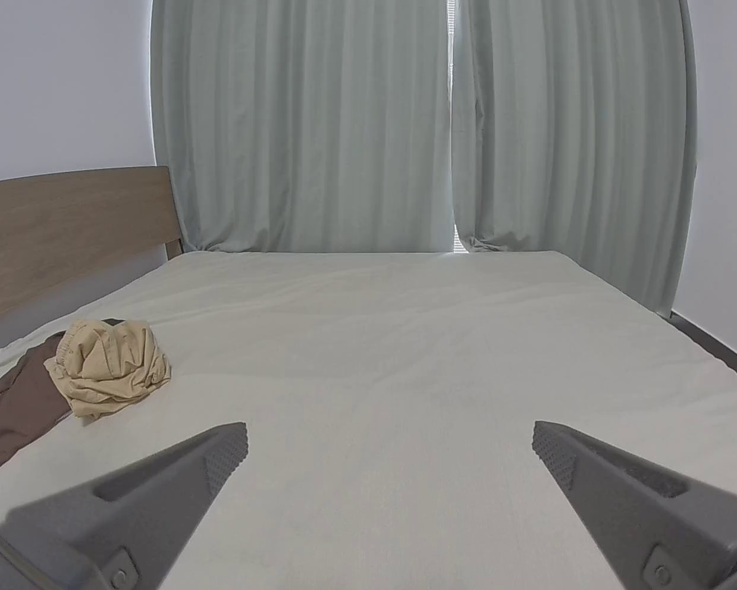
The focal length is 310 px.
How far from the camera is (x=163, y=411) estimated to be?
485mm

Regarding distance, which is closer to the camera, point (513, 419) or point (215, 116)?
point (513, 419)

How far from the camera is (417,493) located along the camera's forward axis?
0.342m

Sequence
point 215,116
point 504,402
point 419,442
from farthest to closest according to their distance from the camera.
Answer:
point 215,116
point 504,402
point 419,442

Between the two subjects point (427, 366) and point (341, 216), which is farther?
point (341, 216)

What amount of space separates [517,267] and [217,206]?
145.7cm

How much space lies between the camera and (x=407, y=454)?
1.318ft

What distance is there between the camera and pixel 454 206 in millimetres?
1349

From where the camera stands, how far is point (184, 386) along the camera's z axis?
55.1 cm

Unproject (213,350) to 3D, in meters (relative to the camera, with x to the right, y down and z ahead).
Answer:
(-0.361, 0.130, 0.675)

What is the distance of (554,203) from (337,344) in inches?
49.84

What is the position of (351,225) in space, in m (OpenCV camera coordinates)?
(-0.084, -0.333, 1.446)

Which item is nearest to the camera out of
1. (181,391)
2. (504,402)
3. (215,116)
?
(504,402)

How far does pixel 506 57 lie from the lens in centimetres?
101.2

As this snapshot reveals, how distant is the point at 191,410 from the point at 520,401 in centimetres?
56.7

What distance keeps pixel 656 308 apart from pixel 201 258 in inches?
98.38

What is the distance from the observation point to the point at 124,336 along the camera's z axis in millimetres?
539

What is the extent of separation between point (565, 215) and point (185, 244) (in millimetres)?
1957

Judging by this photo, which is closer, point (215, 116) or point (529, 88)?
point (529, 88)

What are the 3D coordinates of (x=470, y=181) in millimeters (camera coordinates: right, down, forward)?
(455, -510, 1281)

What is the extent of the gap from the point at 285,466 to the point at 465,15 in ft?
5.357

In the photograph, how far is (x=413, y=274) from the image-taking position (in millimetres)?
1125

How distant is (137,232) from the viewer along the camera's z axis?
1.208 meters
